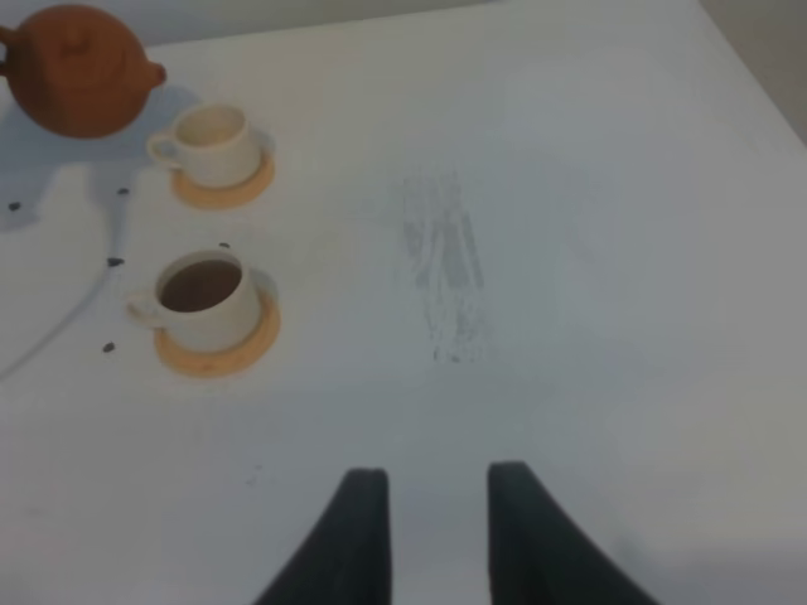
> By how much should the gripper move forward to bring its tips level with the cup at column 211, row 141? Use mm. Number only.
425
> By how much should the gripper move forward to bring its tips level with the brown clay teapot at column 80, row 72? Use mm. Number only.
343
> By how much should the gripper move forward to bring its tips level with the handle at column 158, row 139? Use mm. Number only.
417
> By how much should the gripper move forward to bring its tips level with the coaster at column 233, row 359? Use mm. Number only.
280
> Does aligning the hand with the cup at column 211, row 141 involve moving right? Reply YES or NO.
NO
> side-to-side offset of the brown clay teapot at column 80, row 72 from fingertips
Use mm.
left by 181
